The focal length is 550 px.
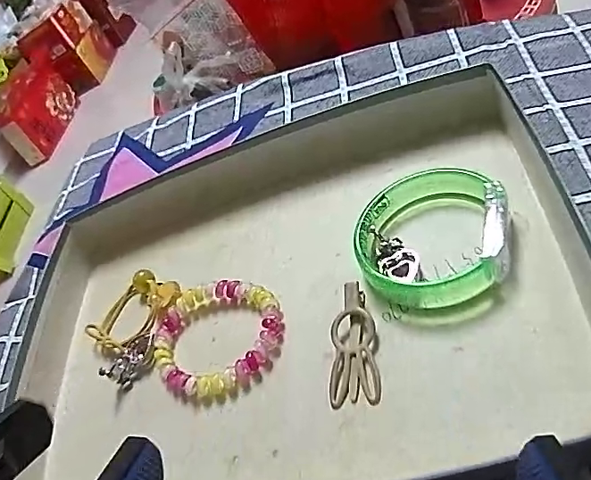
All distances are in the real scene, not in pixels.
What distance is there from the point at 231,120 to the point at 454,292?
0.254 metres

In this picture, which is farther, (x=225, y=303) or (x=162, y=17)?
(x=162, y=17)

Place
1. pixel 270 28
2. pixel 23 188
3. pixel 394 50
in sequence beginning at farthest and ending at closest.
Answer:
pixel 23 188 → pixel 270 28 → pixel 394 50

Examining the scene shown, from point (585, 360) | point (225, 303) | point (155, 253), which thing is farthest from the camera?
point (155, 253)

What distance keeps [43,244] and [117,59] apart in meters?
2.463

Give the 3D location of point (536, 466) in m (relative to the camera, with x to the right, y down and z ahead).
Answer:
(0.049, 0.045, 0.097)

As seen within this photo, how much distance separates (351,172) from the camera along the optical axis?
0.312m

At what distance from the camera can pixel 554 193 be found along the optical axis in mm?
215

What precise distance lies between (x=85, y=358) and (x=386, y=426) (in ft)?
0.635

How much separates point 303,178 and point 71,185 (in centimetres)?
25.2

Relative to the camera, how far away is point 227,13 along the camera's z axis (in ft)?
2.506

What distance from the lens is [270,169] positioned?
32.5 cm

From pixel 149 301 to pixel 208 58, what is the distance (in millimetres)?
609

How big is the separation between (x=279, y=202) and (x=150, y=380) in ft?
0.408

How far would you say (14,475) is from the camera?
139 mm

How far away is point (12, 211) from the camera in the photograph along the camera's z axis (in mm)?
1746

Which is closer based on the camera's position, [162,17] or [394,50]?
[394,50]

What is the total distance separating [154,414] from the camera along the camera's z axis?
25.5 centimetres

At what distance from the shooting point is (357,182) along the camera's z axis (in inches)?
11.98

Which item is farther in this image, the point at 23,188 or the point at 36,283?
the point at 23,188

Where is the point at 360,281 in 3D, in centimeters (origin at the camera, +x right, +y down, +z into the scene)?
(3.0, 1.9, 25.5)

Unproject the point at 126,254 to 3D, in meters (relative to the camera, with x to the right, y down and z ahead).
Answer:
(-0.113, 0.008, 0.357)

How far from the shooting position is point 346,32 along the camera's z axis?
66.8 cm
